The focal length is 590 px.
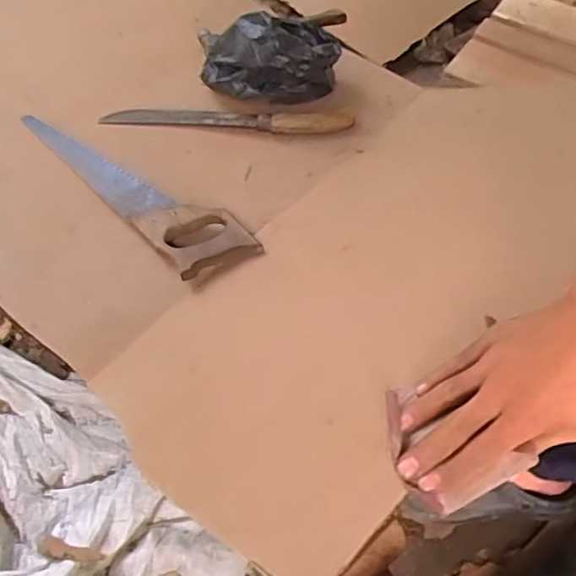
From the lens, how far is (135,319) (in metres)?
0.664

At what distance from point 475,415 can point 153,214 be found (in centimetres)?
47.2

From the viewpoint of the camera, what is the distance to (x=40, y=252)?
2.337 feet

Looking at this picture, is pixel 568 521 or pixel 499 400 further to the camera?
pixel 568 521

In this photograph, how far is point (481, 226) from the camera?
2.024 ft

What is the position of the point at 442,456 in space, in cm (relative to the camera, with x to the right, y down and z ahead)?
(10.1, 11.1, 39.0)

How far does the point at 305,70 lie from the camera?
0.789m

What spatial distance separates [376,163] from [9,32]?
621 millimetres

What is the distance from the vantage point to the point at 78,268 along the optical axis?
0.707 metres

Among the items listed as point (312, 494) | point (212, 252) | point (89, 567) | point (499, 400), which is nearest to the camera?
point (499, 400)

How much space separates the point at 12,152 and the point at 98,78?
8.39 inches

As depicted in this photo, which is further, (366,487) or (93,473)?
(93,473)

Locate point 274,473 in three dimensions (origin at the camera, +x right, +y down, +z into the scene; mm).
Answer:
(-11, 142, 454)

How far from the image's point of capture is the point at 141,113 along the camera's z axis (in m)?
0.845

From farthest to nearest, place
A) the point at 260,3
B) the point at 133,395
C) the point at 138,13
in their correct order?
1. the point at 260,3
2. the point at 138,13
3. the point at 133,395

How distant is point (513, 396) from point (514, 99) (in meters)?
0.575

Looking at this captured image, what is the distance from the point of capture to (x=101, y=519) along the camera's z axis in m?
0.855

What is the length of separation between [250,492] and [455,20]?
4.262 ft

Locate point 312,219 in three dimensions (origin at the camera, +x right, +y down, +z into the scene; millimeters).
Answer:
(30, -82, 708)

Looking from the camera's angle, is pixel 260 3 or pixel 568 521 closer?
pixel 568 521

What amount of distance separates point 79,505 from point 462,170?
0.705 meters

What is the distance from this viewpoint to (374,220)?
67.1 cm

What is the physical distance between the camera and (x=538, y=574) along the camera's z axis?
838 mm
